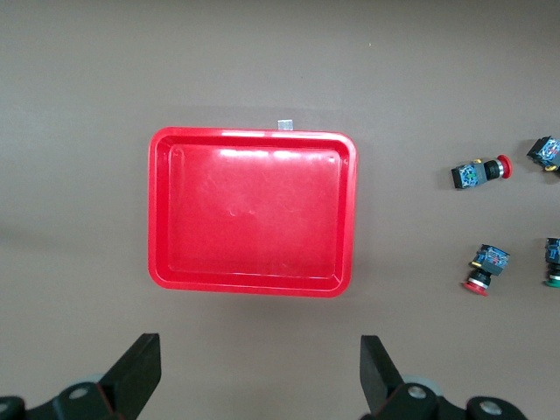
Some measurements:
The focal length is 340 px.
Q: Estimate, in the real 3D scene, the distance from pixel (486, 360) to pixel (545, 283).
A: approx. 0.162 metres
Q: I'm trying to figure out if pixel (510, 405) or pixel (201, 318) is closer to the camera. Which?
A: pixel (510, 405)
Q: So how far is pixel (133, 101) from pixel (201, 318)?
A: approx. 0.389 metres
